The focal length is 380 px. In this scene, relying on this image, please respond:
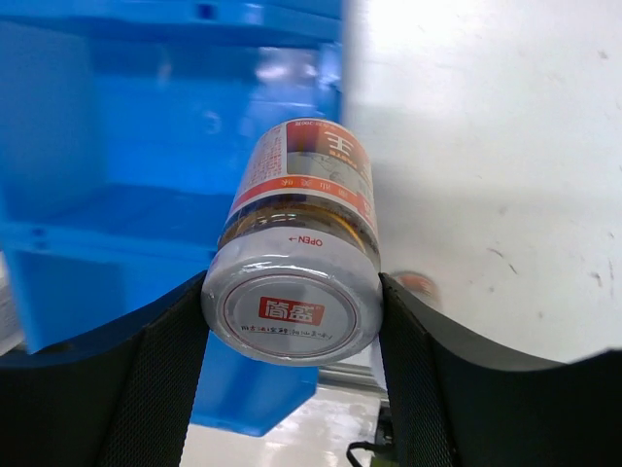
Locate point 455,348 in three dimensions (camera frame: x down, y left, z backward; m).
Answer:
(0.022, -0.029, -0.077)

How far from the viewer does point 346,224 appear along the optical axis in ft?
0.42

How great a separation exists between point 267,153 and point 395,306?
3.41 inches

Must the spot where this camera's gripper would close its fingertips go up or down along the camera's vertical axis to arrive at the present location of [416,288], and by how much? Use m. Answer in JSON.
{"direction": "down", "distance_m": 0.027}

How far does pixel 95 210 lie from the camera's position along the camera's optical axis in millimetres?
302

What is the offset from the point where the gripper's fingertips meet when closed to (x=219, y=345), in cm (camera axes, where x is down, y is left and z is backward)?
(9.3, 8.8, -24.1)

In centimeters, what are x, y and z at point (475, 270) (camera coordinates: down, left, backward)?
(2.8, -14.7, -33.9)

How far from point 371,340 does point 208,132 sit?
10.31 inches

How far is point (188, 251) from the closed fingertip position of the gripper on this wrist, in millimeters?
127

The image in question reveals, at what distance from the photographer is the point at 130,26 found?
0.23m

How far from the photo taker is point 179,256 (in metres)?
0.26

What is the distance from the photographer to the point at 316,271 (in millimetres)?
111

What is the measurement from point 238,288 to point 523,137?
27.2 centimetres

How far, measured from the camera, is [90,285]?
360 mm

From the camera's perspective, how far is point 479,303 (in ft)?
1.15

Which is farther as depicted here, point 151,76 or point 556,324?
point 556,324

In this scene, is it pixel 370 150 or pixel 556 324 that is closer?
pixel 370 150

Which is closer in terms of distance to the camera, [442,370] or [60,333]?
[442,370]

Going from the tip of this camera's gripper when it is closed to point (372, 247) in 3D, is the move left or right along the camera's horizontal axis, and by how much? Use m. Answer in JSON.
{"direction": "right", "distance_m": 0.028}

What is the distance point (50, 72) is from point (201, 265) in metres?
0.20

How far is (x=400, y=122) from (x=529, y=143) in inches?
3.94

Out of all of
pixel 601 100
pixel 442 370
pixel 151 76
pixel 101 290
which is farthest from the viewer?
pixel 101 290

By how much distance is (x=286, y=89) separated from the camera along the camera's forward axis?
0.31 meters

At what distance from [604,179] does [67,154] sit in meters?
0.43

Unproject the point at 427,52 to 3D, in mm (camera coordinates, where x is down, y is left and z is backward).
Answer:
(-140, -87, -283)

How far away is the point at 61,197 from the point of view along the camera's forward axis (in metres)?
0.31

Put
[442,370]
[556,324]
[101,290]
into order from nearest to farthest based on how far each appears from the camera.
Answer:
[442,370], [556,324], [101,290]
